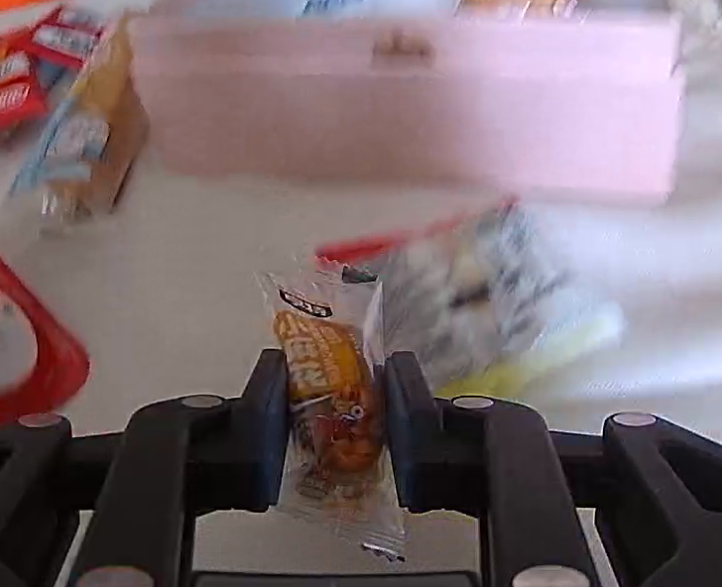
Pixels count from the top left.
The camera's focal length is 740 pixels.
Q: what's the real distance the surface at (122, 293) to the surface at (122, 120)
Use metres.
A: I'd say 0.087 m.
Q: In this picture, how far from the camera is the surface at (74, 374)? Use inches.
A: Maybe 8.8 in.
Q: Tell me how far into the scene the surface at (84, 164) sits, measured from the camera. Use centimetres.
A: 26.6 cm.
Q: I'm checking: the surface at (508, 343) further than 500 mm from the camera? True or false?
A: False
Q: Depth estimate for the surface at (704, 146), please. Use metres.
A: I'd say 0.258 m.
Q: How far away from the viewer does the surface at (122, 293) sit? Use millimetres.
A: Roughly 253 mm from the viewpoint.
